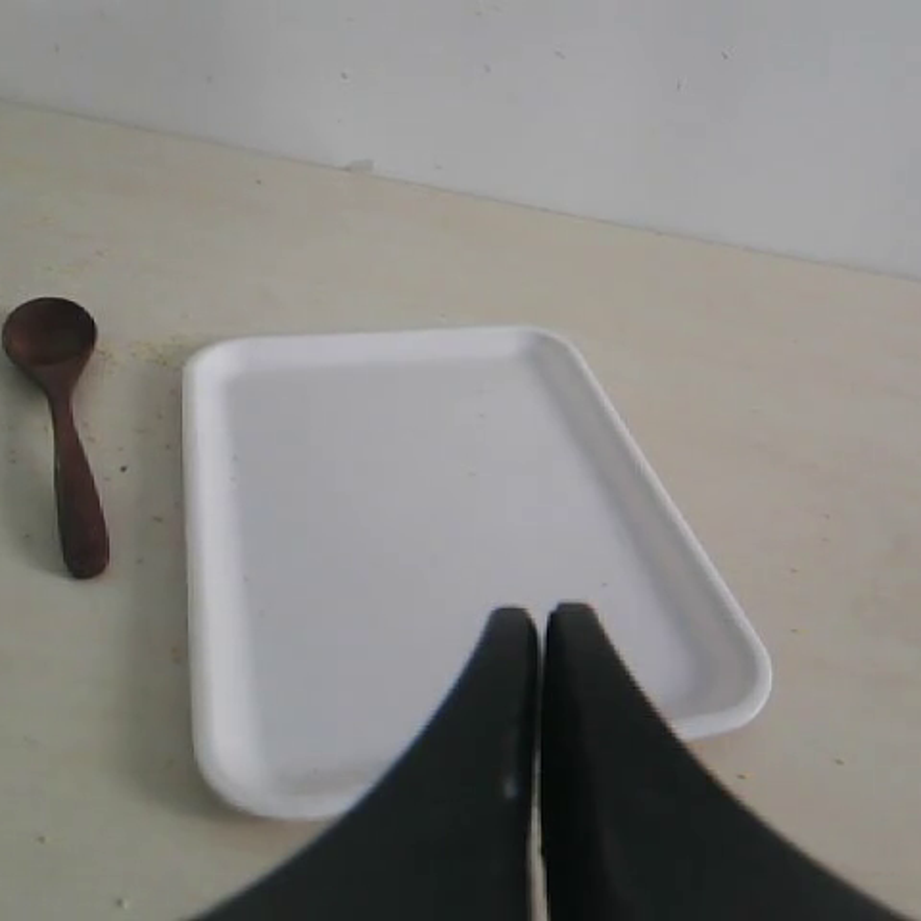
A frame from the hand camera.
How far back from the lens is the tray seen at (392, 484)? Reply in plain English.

The tray seen at (392, 484) appears at a camera distance of 41.4cm.

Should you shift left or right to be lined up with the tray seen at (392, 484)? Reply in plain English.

Measured against the claw, the tray seen at (392, 484) lies left.

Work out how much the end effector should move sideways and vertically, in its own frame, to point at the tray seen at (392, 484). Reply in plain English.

The alignment correction needed for the tray seen at (392, 484) in the gripper's frame is 6.5cm to the left and 9.9cm down.

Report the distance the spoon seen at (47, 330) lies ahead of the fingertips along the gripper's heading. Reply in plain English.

Along where the gripper points, the separation between its tips and the spoon seen at (47, 330) is 33.7cm.

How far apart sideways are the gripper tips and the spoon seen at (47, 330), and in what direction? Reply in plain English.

Lining my fingers up with the spoon seen at (47, 330) takes a sideways move of 23.2cm to the left.

